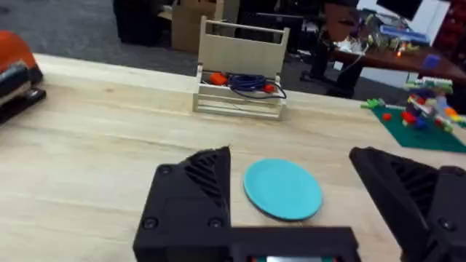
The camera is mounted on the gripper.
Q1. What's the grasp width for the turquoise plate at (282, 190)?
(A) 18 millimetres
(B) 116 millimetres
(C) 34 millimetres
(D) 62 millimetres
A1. (B)

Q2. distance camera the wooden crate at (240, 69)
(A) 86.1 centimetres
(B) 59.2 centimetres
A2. (B)

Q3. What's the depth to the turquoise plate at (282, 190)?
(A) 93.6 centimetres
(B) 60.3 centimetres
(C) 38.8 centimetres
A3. (C)

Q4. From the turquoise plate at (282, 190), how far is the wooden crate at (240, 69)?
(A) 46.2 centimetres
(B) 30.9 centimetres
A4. (B)

